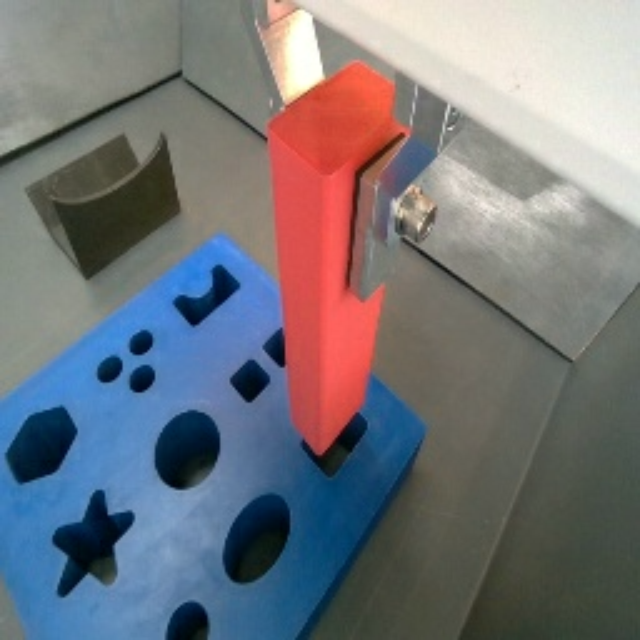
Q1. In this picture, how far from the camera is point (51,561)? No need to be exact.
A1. 9 inches

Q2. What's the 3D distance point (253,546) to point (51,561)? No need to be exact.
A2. 5 inches

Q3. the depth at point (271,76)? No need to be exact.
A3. 5 inches

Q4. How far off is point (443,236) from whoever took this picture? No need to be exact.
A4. 17 inches

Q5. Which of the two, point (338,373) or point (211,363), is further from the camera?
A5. point (211,363)

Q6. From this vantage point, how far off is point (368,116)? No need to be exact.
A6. 5 inches

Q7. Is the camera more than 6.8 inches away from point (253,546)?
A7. yes

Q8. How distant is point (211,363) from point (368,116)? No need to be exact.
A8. 8 inches

